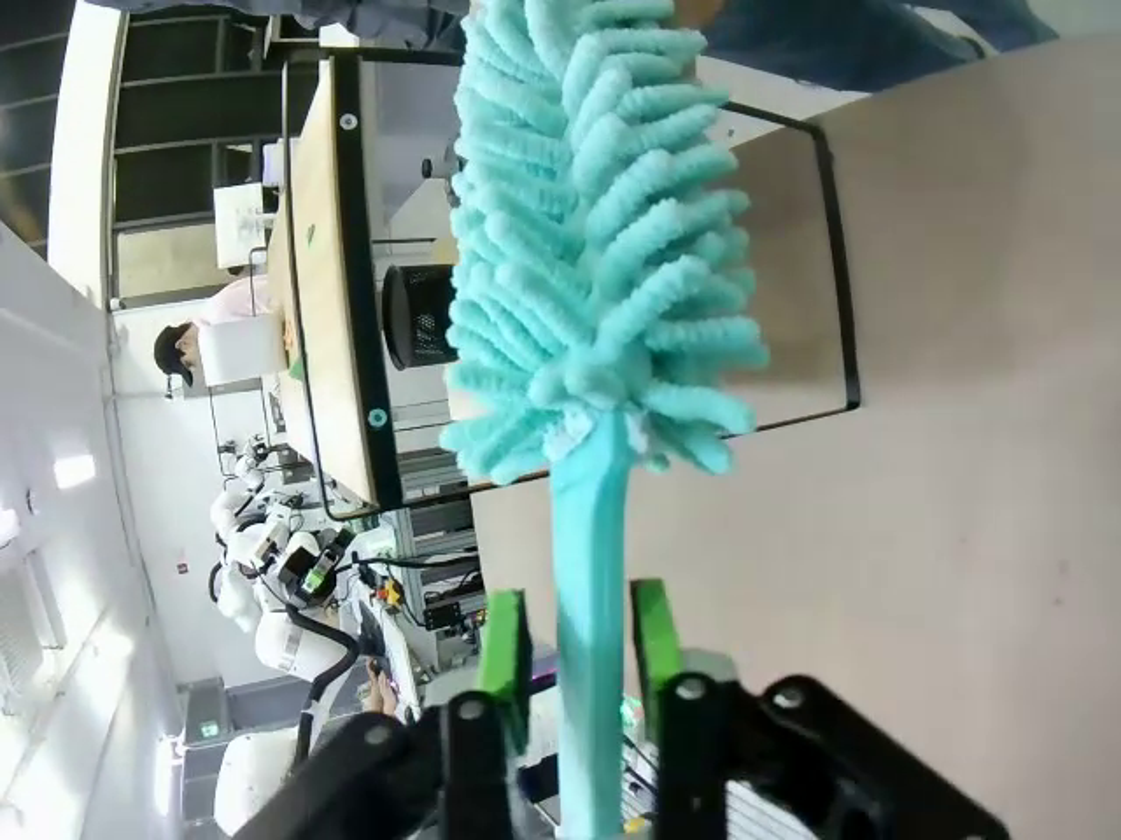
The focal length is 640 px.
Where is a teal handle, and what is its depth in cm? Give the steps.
Position in the image: (589, 476)
Edge pixels: (557, 625), (622, 627)
Size in the image = sqrt((622 - 557)^2 + (627 - 625)^2) = 65 px
True size: about 1.3 cm
Depth = focal length * true size / size in the image = 640 * 1.3 / 65 = 12.8 cm
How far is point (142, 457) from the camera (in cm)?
501.4
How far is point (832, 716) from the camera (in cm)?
9.1
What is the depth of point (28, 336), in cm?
334.4
